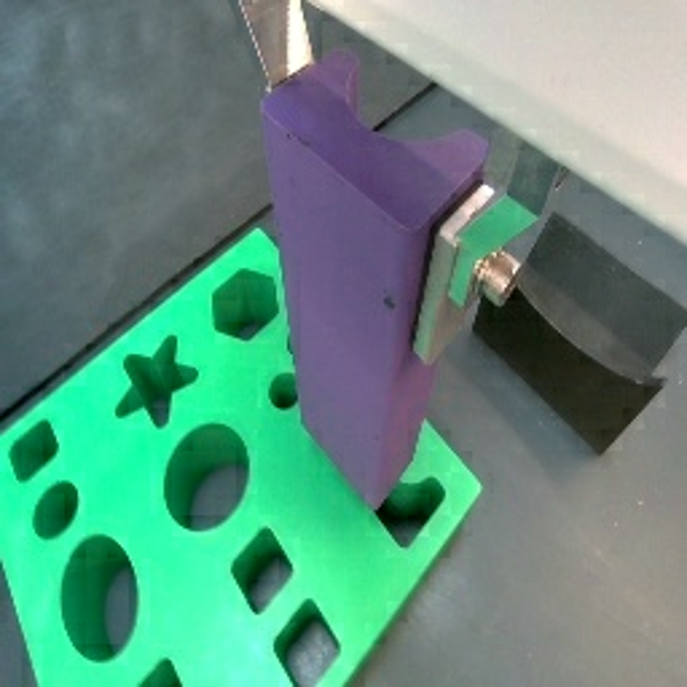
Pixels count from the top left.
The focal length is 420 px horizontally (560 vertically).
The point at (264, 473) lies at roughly 25.7 cm from the camera.
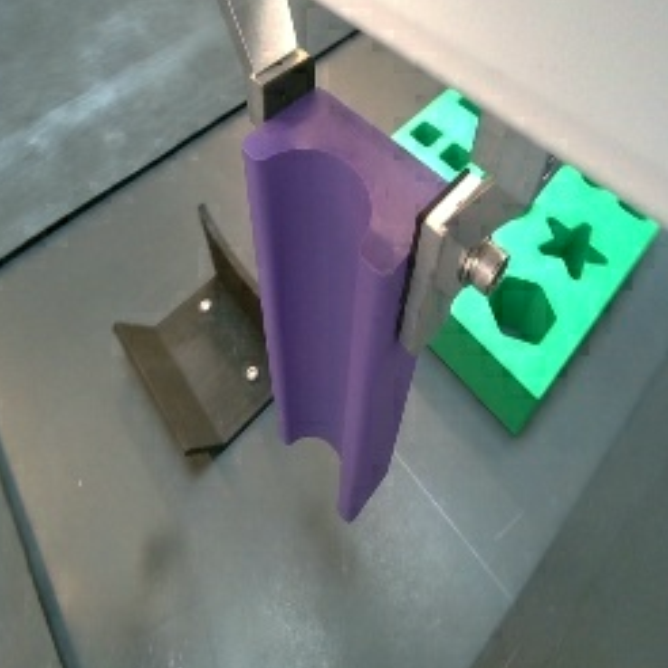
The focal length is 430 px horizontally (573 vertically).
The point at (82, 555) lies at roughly 31.0 cm from the camera.
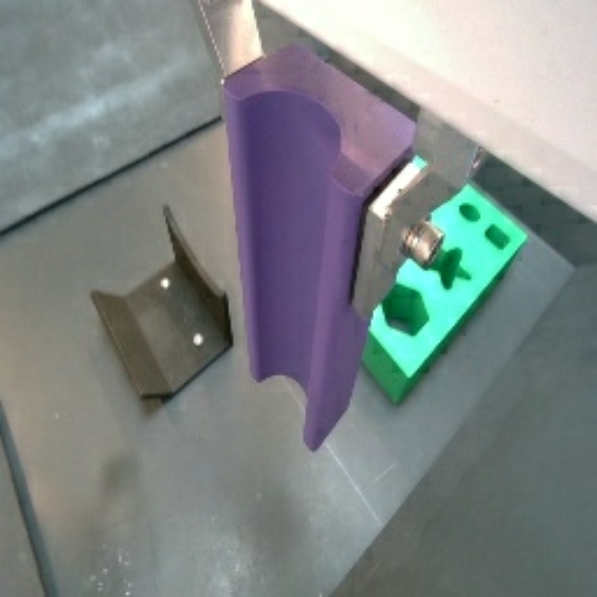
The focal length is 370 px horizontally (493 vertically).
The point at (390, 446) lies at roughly 37.0 cm from the camera.
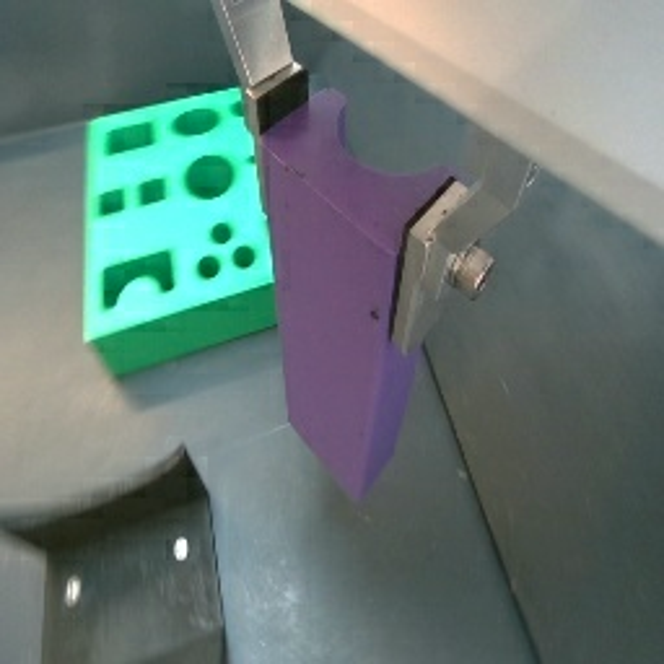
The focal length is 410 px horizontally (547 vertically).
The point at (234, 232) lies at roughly 37.6 cm from the camera.
